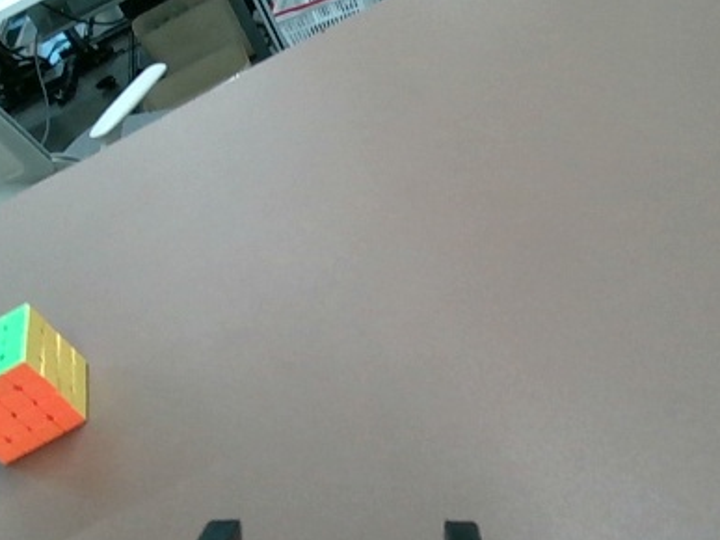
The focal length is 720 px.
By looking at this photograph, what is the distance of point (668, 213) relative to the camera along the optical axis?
15.05 inches

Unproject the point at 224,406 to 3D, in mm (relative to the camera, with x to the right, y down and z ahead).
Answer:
(-76, 78, 407)

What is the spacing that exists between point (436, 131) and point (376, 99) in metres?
0.091

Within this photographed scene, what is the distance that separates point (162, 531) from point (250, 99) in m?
0.450

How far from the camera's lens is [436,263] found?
1.396 feet

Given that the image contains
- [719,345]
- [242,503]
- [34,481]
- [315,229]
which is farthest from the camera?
[315,229]

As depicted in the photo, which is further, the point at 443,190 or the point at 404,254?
the point at 443,190

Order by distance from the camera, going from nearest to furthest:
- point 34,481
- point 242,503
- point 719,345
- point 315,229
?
point 719,345
point 242,503
point 34,481
point 315,229

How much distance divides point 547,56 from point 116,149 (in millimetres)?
433

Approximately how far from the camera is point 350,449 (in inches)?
13.78

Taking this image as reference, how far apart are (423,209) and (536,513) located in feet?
0.752

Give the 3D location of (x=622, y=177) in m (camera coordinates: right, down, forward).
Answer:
(0.152, -0.053, 0.416)

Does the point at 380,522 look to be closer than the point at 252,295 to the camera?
Yes

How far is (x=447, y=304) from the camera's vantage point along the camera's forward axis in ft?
1.301

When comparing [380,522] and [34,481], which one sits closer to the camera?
[380,522]

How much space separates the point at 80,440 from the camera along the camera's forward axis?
0.434 metres

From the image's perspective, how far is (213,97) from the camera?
0.739 meters

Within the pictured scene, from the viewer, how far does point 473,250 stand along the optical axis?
0.420 metres

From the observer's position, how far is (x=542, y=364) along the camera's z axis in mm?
343

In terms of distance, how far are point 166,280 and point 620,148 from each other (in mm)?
322

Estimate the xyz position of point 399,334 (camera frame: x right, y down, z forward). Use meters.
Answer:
(0.022, 0.036, 0.396)

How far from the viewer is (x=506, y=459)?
313 mm

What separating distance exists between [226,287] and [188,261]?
5.7 cm
